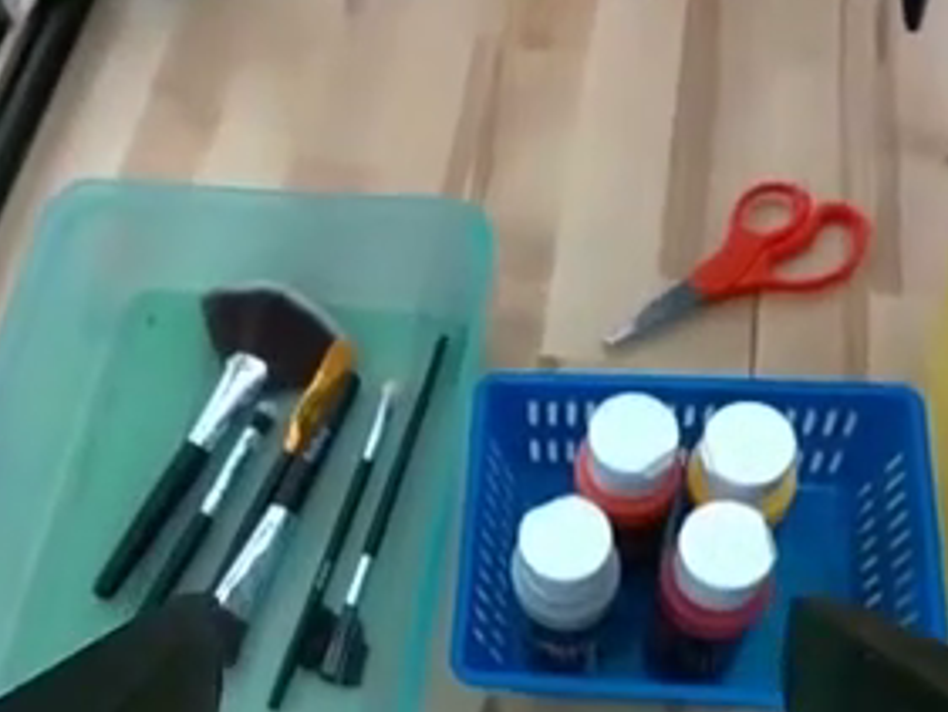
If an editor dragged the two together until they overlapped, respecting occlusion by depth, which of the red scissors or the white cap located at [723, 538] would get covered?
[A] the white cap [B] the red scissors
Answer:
B
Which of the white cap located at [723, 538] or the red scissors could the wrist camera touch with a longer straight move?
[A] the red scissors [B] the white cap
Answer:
A
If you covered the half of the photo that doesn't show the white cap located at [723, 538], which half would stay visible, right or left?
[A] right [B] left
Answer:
A
